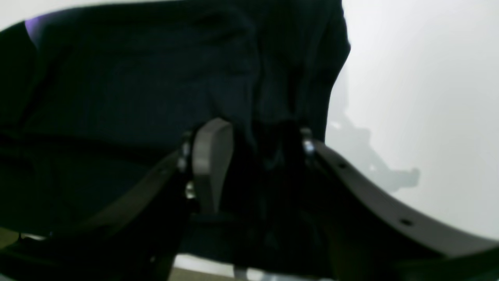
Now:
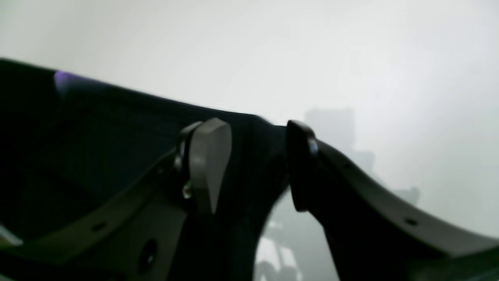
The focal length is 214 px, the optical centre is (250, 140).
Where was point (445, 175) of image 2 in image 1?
[398, 33]
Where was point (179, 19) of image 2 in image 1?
out of view
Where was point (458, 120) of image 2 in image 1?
out of view
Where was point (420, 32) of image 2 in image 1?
out of view
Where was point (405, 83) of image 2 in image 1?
out of view
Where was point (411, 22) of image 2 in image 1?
out of view
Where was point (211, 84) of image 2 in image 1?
out of view
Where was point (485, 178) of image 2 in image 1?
[440, 30]
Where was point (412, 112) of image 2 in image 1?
out of view
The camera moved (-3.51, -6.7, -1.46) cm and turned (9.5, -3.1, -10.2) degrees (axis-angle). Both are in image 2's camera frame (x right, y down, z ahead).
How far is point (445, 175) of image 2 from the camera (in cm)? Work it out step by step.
Match in image 1: (398, 33)
Lens distortion: small
With the camera's turn undone = (398, 33) rotated by (-9.5, 3.1, 10.2) degrees = (420, 98)
Parallax in y = 98 − 175 = -77 px
Pixels from centre = 98 − 140 = -42 px
Depth = (focal length × move down − pixels from centre × move ahead) / parallax = (214 × (-6.7) − (-42) × (-1.46)) / (-77) = (-1433.8 − 61.32) / (-77) = -1495.12 / (-77) = 19.4 cm
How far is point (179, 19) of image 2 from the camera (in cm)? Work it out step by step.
Match in image 1: out of view, so can't triangulate
Depth by eye ≈ 25.1 cm
